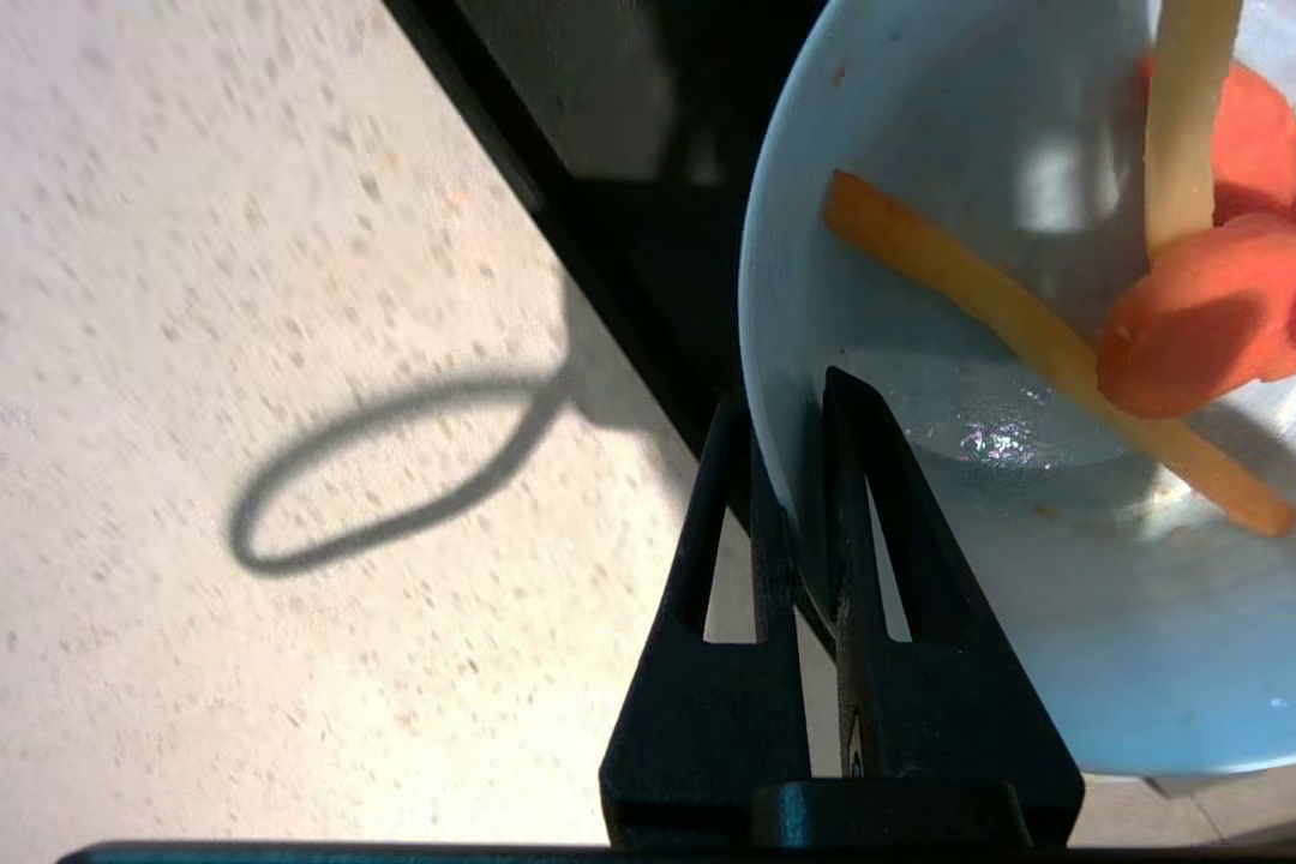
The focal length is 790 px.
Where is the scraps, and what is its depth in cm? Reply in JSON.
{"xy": [1211, 324], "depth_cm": 11.9}
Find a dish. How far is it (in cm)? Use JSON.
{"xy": [1161, 648], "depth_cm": 13.8}
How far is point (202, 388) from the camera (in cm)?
18.0
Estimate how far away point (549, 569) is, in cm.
18.6
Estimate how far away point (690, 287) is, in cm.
15.2
